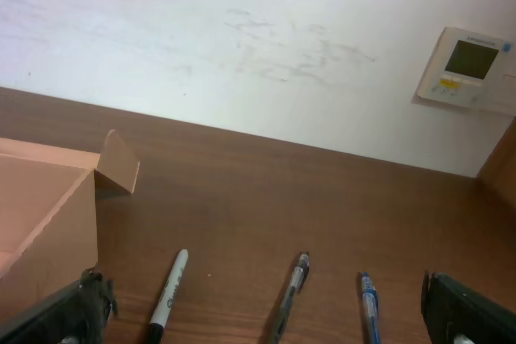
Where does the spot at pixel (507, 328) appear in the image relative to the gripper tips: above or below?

below

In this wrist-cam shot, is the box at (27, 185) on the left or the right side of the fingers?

left

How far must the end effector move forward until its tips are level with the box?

15.2 cm

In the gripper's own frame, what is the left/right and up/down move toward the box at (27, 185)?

19.0 cm left and 4.4 cm down

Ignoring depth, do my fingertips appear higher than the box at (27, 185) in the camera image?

no

